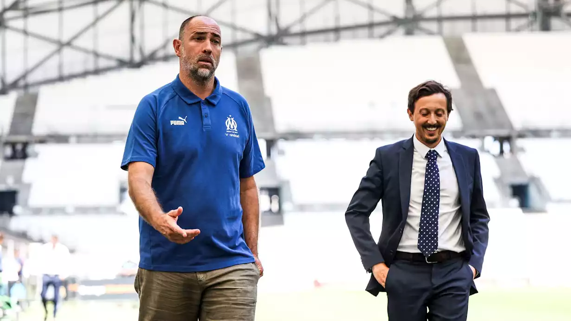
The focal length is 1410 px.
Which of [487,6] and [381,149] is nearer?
[381,149]

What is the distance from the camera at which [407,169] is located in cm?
622

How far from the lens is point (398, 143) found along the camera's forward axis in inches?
253

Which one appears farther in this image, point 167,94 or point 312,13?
point 312,13

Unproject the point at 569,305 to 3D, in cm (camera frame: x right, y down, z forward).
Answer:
(393, 201, 1956)

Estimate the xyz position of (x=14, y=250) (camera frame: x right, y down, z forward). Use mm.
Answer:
(-5337, 1765, 27807)

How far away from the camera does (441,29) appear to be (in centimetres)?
4291

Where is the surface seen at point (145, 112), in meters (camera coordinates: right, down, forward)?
(-0.49, -0.17, 4.99)

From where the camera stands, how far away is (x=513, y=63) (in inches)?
1556

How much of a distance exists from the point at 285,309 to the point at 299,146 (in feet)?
53.9

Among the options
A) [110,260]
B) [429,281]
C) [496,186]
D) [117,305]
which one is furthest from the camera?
[496,186]

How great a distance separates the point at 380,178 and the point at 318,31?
119 ft

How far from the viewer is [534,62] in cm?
3928

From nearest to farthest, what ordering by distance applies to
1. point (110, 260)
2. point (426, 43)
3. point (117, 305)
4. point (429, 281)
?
point (429, 281) → point (117, 305) → point (110, 260) → point (426, 43)

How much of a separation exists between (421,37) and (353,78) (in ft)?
10.7

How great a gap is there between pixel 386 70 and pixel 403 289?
33.5 metres

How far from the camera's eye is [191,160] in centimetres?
493

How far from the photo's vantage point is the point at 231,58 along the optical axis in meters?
41.0

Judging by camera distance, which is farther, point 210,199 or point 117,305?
point 117,305

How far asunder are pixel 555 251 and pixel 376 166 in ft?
73.9

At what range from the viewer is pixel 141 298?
5119mm

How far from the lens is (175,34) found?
39.2 m

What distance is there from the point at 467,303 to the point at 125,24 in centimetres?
3409
